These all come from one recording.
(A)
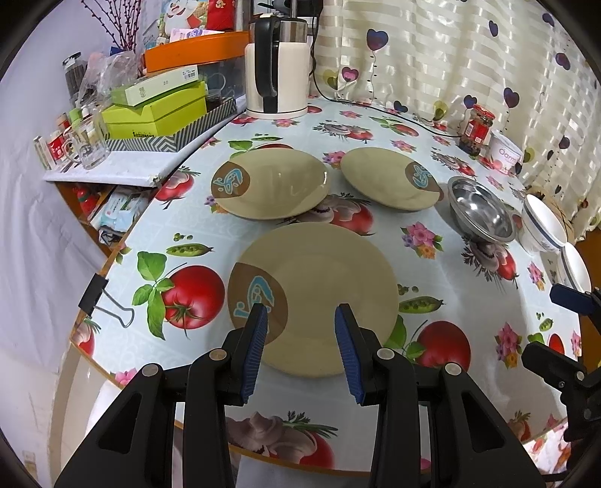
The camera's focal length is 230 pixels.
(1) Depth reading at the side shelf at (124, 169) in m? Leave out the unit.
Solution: 0.334
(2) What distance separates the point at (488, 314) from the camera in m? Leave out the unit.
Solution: 0.189
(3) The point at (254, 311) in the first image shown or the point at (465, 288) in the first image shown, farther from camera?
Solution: point at (465, 288) in the first image shown
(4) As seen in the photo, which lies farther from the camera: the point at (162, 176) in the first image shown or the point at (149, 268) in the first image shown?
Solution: point at (162, 176) in the first image shown
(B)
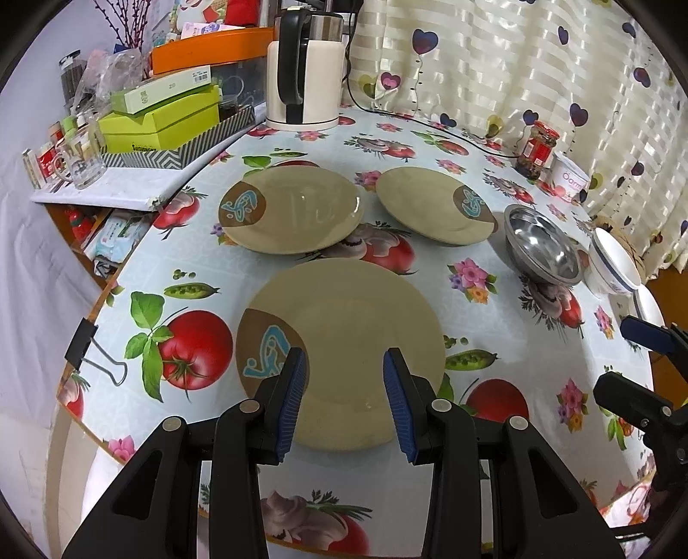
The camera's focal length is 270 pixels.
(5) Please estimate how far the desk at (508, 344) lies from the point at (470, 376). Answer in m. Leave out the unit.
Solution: 0.056
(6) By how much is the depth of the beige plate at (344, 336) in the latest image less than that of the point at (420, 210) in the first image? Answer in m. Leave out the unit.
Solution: 0.062
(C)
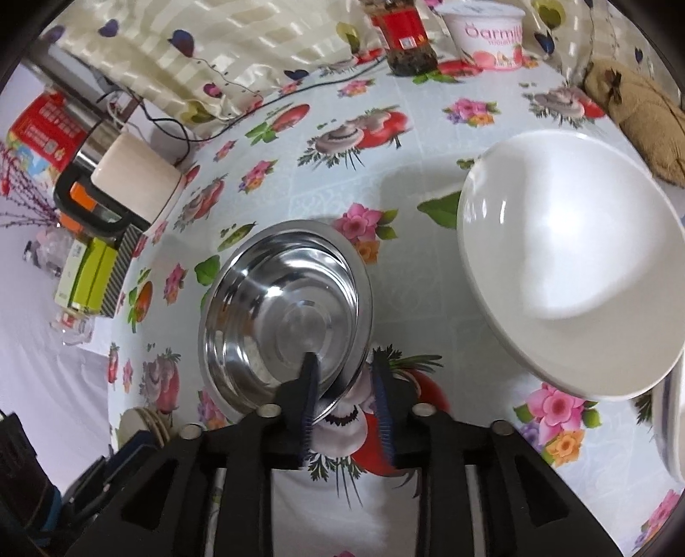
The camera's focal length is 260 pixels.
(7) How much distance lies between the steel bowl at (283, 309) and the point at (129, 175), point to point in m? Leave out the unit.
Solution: 0.396
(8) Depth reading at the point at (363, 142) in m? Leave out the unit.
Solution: 0.223
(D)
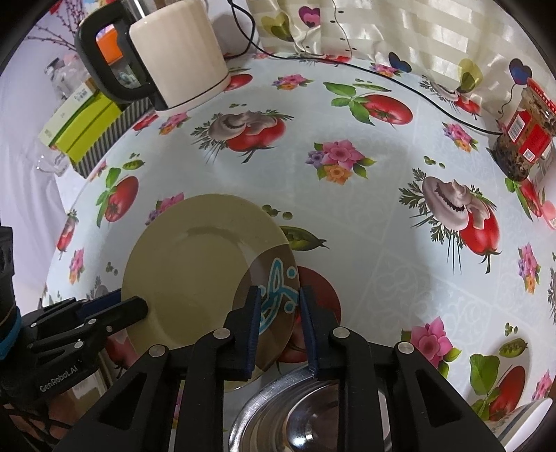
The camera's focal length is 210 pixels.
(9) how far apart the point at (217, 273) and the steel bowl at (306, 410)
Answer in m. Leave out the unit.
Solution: 0.113
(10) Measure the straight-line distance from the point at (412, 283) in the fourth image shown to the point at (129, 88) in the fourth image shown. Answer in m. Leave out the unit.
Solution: 0.377
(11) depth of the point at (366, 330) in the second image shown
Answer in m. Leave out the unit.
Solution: 0.196
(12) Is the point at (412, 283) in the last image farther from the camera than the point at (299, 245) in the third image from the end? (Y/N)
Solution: N
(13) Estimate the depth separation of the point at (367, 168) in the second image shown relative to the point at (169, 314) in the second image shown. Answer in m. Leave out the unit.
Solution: 0.153
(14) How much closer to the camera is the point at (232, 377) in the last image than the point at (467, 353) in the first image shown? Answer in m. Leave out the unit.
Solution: 0.102
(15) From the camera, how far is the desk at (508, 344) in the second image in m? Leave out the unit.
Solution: 0.202
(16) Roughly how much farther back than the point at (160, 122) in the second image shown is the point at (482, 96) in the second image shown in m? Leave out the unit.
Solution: 0.167
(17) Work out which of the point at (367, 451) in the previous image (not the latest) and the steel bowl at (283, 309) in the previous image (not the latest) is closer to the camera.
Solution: point at (367, 451) in the previous image (not the latest)
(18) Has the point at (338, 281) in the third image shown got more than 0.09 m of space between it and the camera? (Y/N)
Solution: Y
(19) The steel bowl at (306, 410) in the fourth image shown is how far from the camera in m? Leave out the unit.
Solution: 0.103
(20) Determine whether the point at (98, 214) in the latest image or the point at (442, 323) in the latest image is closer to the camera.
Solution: point at (442, 323) in the latest image
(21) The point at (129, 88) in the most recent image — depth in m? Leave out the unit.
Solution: 0.181
